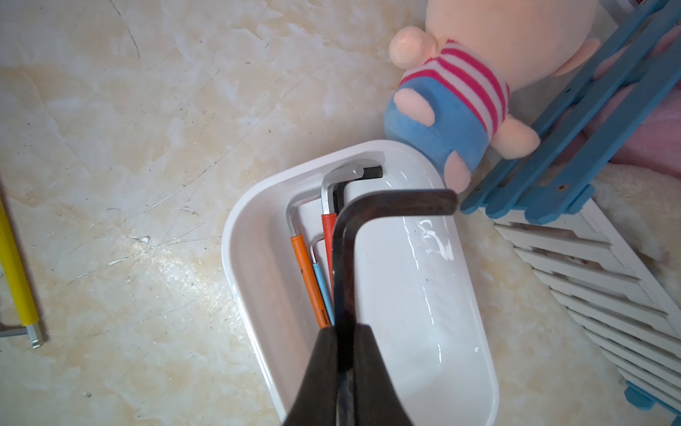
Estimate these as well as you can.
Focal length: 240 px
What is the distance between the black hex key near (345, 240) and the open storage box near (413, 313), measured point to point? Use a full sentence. In the real scene, the black hex key near (345, 240) and the open storage box near (413, 313) are separated by 7.7 inches, point to point.
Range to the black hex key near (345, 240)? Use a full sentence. The camera sees the black hex key near (345, 240) at a depth of 3.3 inches.
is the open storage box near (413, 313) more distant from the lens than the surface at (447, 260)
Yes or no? yes
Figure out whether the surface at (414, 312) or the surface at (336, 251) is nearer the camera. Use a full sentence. In the depth comparison of the surface at (336, 251) and the surface at (414, 312), the closer one is the surface at (336, 251).
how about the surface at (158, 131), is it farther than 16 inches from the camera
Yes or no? no
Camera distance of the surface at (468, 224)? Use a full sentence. The distance from the camera to the surface at (468, 224) is 9.9 inches.
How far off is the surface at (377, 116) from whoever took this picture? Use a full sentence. The camera sees the surface at (377, 116) at a depth of 9.2 inches.
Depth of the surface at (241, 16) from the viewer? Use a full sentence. The camera sees the surface at (241, 16) at a depth of 8.5 inches.
